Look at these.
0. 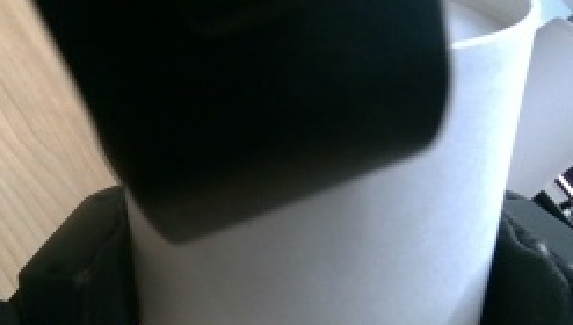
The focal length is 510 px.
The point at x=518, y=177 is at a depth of 9 in.
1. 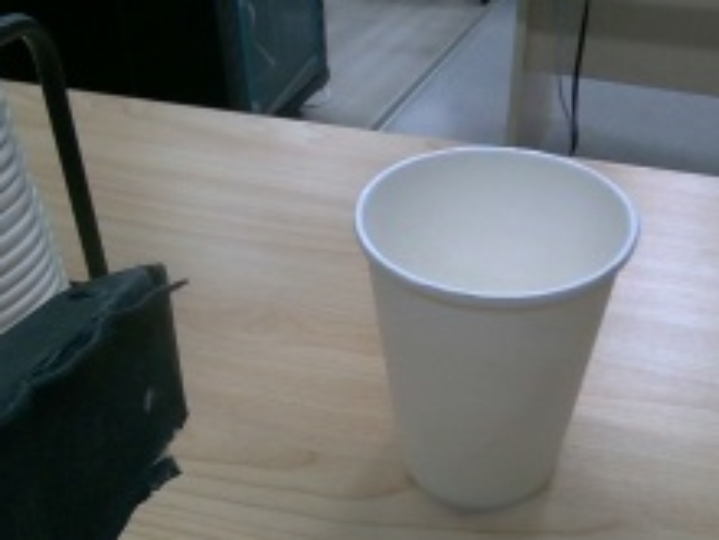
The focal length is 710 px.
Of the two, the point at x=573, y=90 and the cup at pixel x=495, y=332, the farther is the point at x=573, y=90.
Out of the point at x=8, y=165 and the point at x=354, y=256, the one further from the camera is the point at x=354, y=256.
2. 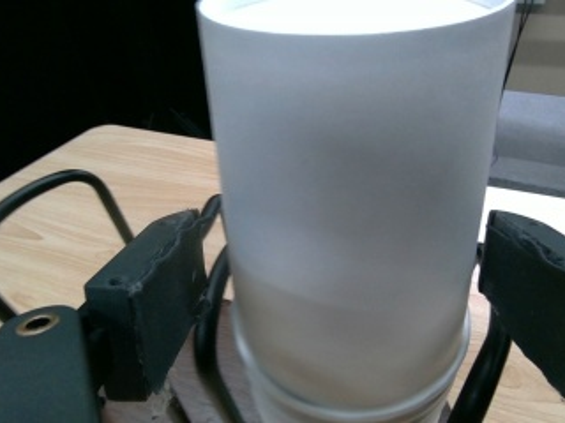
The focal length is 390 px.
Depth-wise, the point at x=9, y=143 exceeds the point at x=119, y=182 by 25 in.
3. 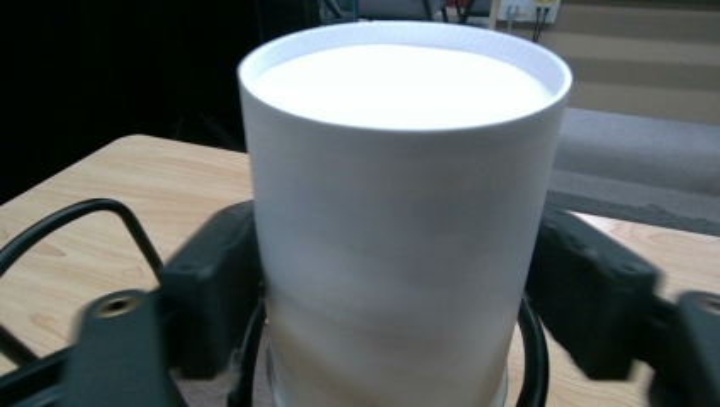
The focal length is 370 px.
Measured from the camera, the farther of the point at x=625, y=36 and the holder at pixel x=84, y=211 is the point at x=625, y=36.
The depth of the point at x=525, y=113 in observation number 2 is 70 in.
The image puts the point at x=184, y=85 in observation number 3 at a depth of 51 in.
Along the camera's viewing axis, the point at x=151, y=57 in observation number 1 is 57 in out.
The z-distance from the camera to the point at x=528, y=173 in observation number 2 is 57 in.
